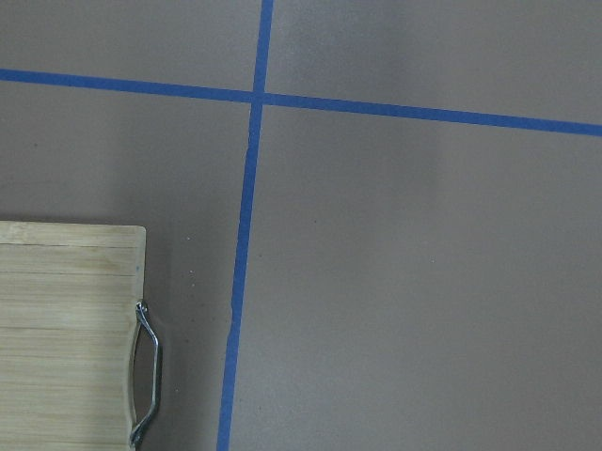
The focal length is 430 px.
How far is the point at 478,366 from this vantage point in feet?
1.278

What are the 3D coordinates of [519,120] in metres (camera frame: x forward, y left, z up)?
(0.402, -0.203, 0.096)

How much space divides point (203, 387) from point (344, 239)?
18.0cm

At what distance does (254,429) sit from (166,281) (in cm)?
15.1

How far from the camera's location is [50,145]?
382mm

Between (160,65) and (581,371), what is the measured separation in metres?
0.472

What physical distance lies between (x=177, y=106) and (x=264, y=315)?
0.664 ft

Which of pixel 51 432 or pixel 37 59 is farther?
pixel 37 59

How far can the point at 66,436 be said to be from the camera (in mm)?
356

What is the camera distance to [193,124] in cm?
38.9

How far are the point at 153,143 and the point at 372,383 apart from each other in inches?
11.38

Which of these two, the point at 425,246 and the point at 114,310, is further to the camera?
the point at 425,246

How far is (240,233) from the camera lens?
0.386 m

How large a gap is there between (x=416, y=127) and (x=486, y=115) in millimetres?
67

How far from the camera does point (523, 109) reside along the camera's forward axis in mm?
402

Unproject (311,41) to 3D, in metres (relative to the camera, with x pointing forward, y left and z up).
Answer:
(0.397, -0.010, 0.167)

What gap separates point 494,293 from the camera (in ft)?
1.290

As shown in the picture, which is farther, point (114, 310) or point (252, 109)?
point (252, 109)

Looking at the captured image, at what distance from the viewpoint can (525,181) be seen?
0.399 metres

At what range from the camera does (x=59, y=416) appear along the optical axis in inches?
14.05

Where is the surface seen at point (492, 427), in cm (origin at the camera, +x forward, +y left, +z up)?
(38.7, -17.1, -18.3)
